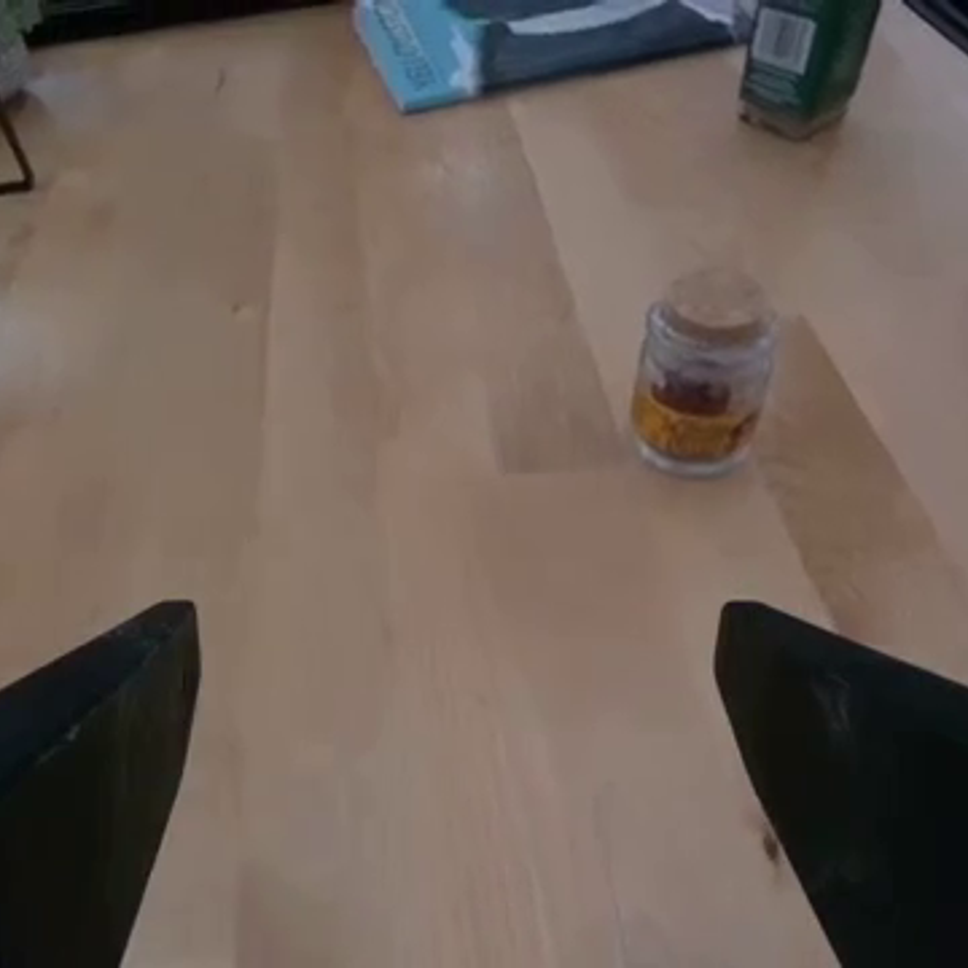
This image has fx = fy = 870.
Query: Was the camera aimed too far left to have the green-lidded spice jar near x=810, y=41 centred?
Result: yes
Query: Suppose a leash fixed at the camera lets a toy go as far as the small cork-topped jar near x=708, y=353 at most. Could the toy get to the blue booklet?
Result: no
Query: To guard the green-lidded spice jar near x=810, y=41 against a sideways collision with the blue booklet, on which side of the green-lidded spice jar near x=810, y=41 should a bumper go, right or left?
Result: left
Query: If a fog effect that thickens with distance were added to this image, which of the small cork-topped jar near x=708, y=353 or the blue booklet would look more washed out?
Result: the blue booklet
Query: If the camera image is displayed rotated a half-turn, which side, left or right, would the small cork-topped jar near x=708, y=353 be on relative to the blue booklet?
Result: left
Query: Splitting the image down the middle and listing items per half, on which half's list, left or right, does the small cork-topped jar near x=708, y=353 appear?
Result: right
